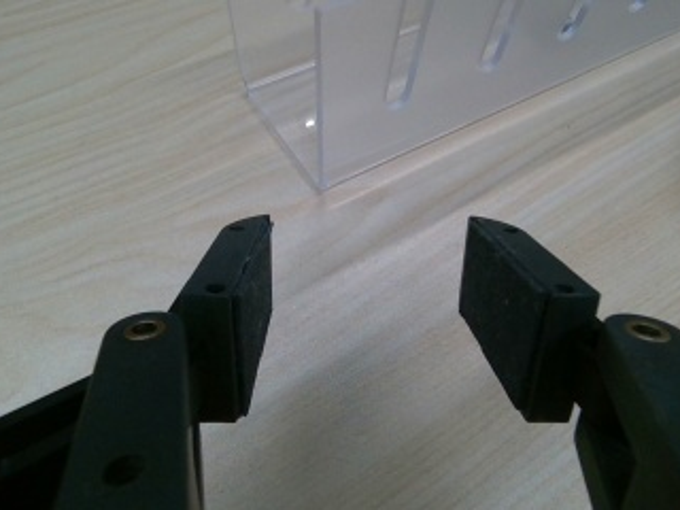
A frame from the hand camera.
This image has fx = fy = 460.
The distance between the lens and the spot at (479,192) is 16.9 centimetres.
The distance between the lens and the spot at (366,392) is 12.9 centimetres.
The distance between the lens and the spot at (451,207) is 16.5 centimetres.
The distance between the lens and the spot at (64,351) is 13.4 centimetres.
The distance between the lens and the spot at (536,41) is 16.4 centimetres.
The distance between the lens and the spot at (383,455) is 12.0 centimetres.
